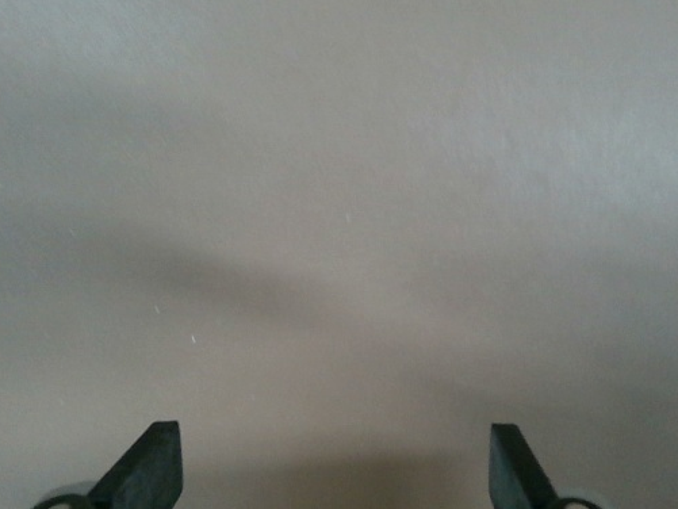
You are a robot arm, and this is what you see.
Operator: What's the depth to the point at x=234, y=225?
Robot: 0.28 meters
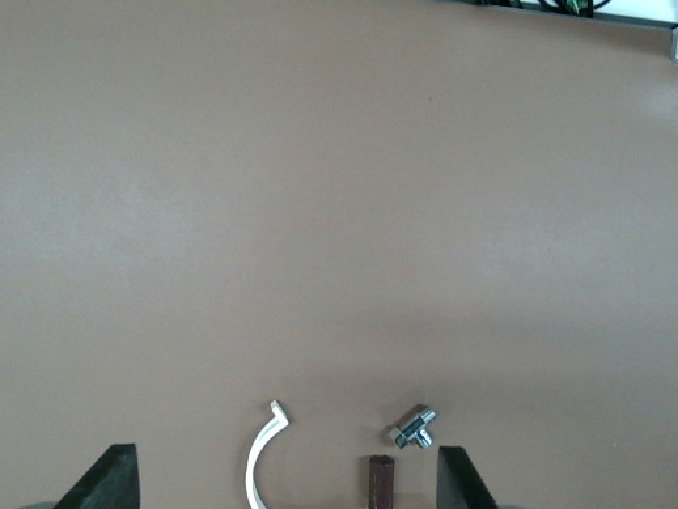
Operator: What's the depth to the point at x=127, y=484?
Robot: 0.14 meters
